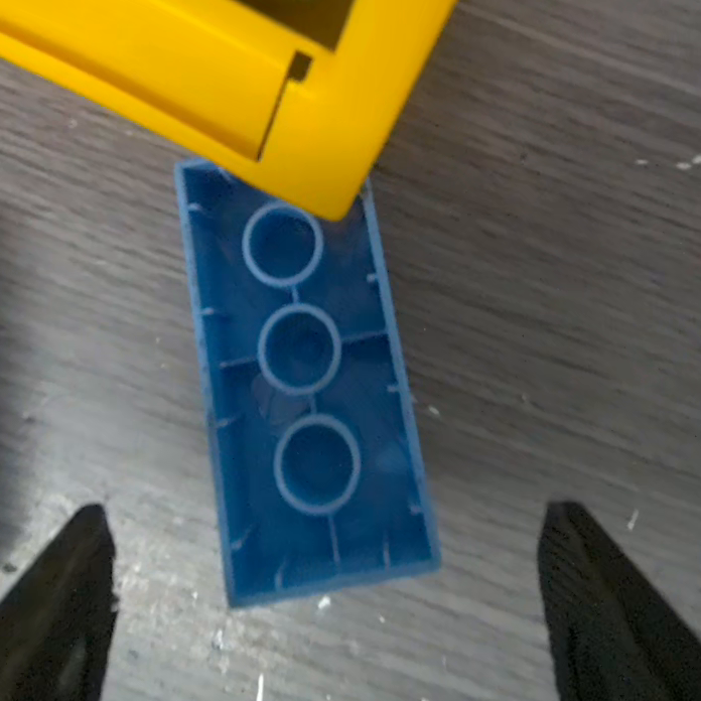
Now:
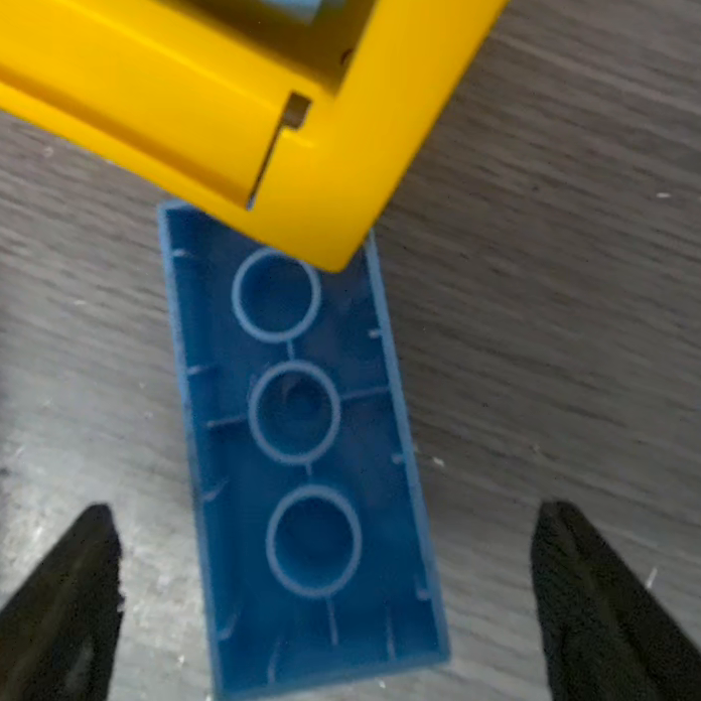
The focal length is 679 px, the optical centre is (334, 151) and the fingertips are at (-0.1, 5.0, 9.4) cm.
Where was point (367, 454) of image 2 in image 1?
[366, 392]
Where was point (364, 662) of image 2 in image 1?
[362, 570]
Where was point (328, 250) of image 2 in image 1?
[329, 197]
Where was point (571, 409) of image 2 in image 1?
[557, 361]
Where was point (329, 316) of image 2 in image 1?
[331, 266]
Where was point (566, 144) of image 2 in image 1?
[551, 115]
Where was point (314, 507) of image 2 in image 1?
[317, 433]
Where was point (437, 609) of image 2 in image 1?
[429, 524]
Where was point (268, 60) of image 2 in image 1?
[275, 25]
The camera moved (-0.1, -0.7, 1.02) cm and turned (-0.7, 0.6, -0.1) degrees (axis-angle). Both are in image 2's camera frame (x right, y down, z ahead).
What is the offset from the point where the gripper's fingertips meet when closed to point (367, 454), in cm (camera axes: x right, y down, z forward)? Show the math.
Same point in image 1: (366, 392)
Lens distortion: small
With the camera's turn undone = (366, 392) rotated by (0.7, -0.6, 0.1) degrees = (358, 383)
Shift in y = 383 - 454 = -71 px
Pixels from centre = 383 - 151 = 232 px
Depth = (focal length * move down - pixels from centre * move ahead) / shift = (679 * (-0.7) - 232 * 1.02) / (-71) = (-475.3 - 236.64) / (-71) = -711.94 / (-71) = 10.0 cm
Right of the camera ≈ 0.5 cm
Down from the camera ≈ 4.2 cm
From the fingertips = (right, down, depth) - fingertips = (0.5, 4.2, 10.0) - (-0.1, 5.0, 9.4) = (0.6, -0.8, 0.6) cm
Between the fingers? maybe
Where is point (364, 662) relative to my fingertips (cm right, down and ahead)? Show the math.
Same point in image 1: (362, 570)
Lens distortion: small
With the camera's turn undone = (362, 570) rotated by (0.7, -0.6, 0.1) degrees = (354, 559)
Shift in y = 559 - 662 = -103 px
Pixels from centre = 559 - 151 = 408 px
Depth = (focal length * move down - pixels from centre * move ahead) / shift = (679 * (-0.7) - 408 * 1.02) / (-103) = (-475.3 - 416.16) / (-103) = -891.46 / (-103) = 8.7 cm
Right of the camera ≈ 0.4 cm
Down from the camera ≈ 6.1 cm
From the fingertips = (right, down, depth) - fingertips = (0.4, 6.1, 8.7) - (-0.1, 5.0, 9.4) = (0.5, 1.1, -0.7) cm
Between the fingers? yes
